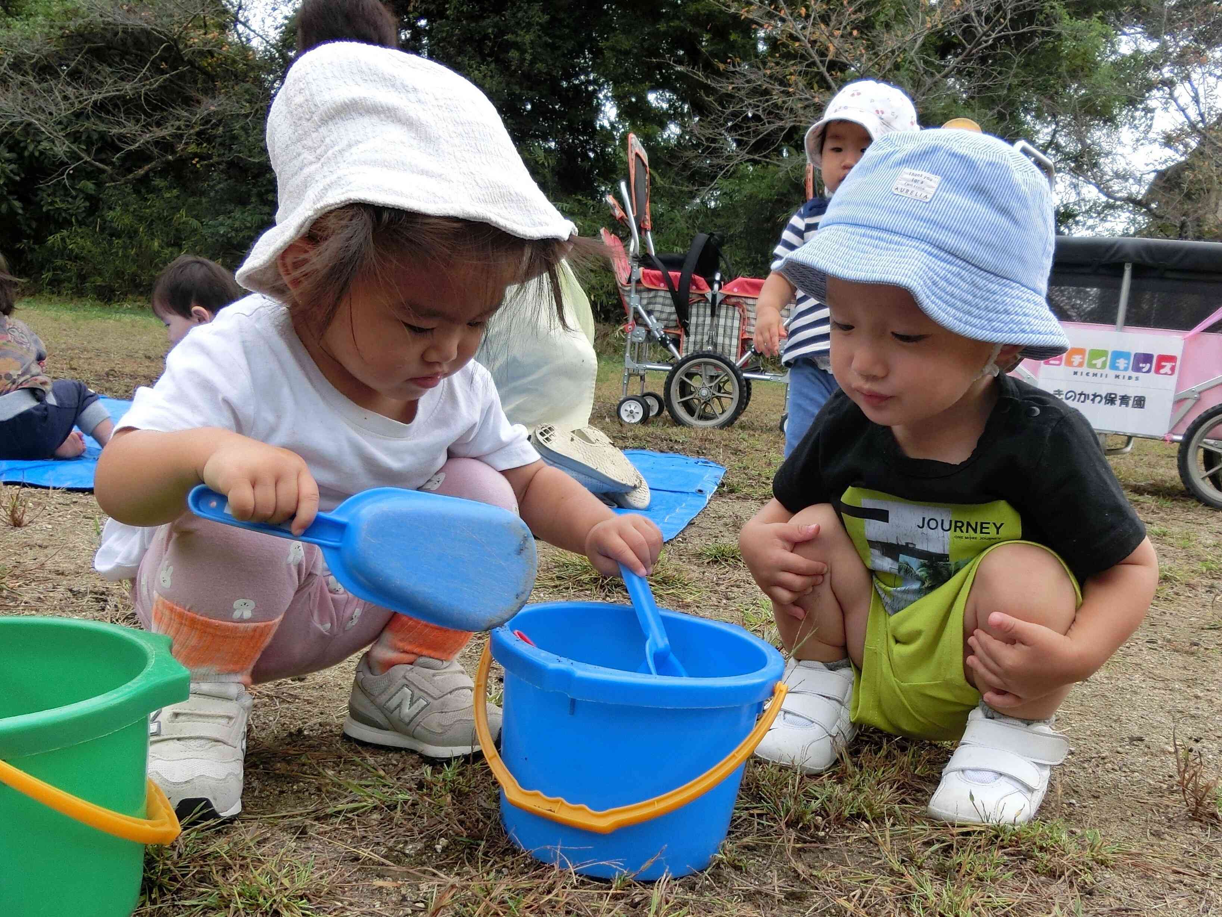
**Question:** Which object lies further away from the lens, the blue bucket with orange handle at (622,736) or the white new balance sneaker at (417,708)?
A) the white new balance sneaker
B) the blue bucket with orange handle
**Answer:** A) the white new balance sneaker

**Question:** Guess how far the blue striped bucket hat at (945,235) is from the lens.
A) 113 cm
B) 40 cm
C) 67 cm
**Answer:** A) 113 cm

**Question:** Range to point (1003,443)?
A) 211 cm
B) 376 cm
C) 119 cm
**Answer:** C) 119 cm

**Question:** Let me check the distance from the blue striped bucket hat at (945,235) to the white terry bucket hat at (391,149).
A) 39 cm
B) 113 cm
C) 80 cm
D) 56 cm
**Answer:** A) 39 cm

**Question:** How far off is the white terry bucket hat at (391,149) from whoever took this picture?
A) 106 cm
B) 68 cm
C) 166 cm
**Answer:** A) 106 cm

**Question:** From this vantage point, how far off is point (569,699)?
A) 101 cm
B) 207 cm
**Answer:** A) 101 cm

